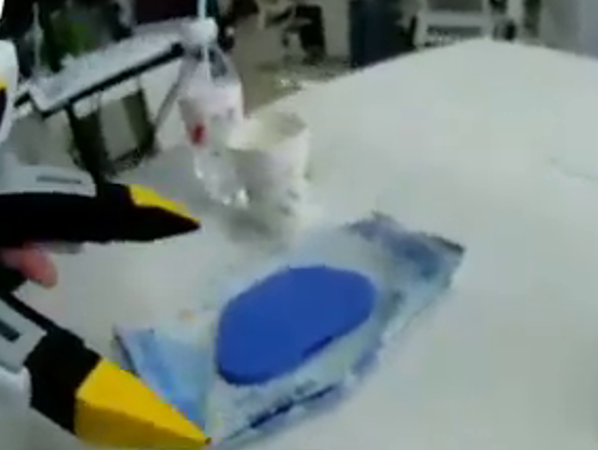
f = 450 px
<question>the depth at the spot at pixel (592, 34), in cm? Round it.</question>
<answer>94 centimeters.</answer>
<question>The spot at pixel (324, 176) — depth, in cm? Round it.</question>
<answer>45 centimeters.</answer>
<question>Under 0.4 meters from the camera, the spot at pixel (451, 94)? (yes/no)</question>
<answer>No.</answer>
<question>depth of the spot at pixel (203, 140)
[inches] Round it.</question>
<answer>16 inches.</answer>
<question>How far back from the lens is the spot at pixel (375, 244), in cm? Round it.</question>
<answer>32 centimeters.</answer>
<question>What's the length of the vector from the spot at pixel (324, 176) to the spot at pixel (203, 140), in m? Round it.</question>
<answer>0.13 meters.</answer>
